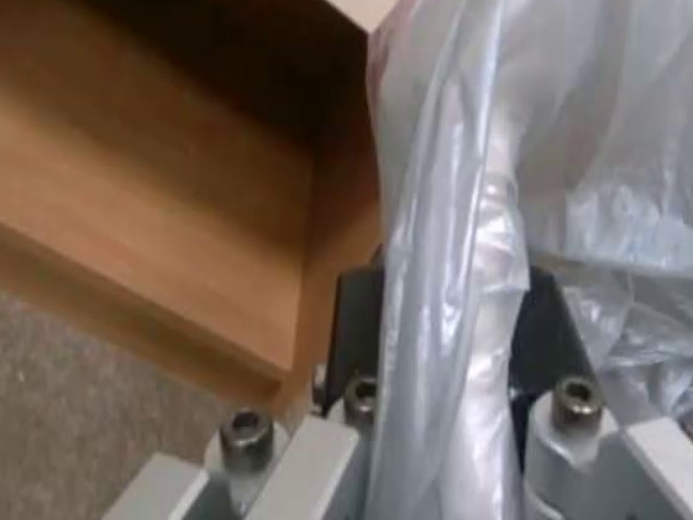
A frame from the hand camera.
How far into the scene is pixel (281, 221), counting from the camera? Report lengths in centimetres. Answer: roughly 50.5 centimeters
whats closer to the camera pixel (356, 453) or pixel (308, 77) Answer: pixel (356, 453)
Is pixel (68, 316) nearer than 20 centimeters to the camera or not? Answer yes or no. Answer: no
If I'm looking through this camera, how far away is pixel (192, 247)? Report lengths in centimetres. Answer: roughly 44.4 centimeters
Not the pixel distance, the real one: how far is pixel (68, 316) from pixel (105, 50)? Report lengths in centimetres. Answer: roughly 16.5 centimeters
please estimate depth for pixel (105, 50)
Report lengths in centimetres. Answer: roughly 49.0 centimeters
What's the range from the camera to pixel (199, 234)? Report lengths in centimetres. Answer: roughly 45.3 centimeters
